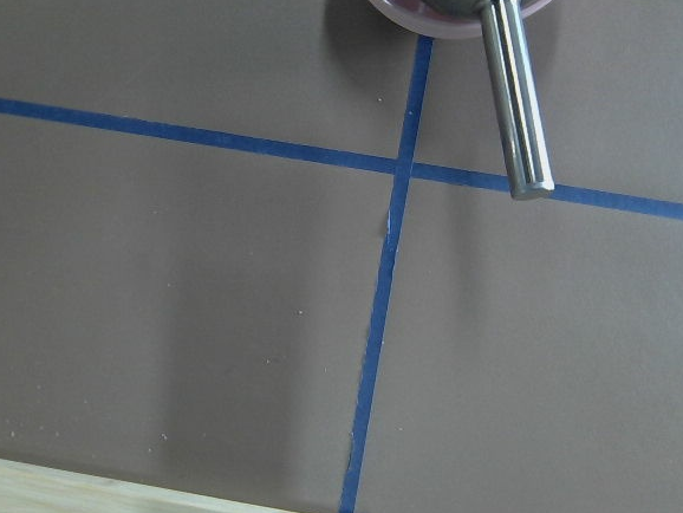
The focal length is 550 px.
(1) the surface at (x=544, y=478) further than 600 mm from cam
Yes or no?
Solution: no
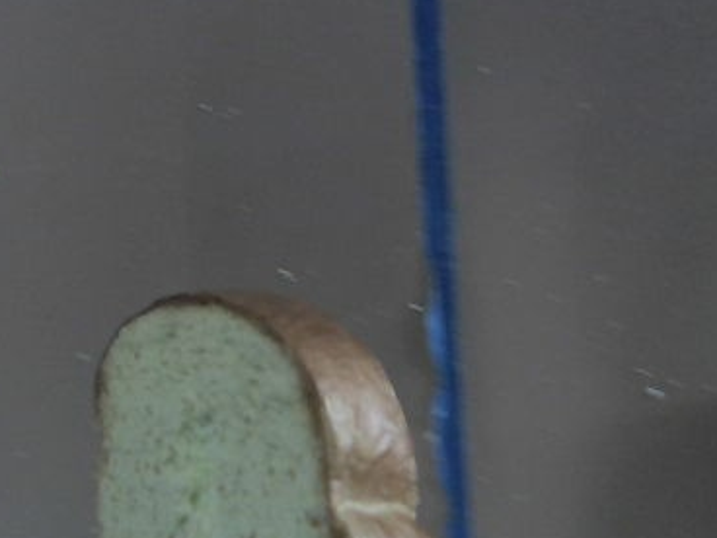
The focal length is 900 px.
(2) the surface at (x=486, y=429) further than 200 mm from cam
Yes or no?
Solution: yes
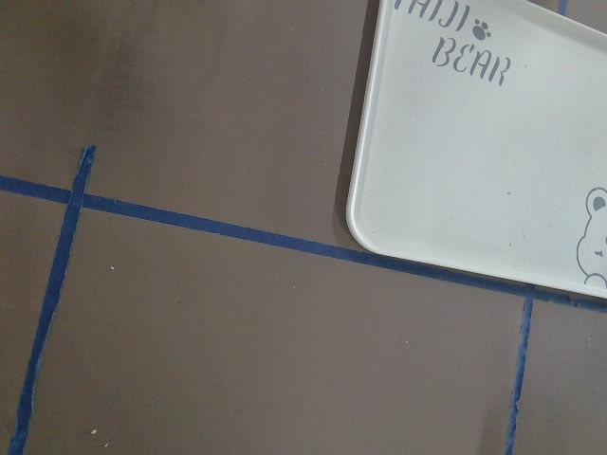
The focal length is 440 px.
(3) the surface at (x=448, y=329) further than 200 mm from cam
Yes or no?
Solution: yes
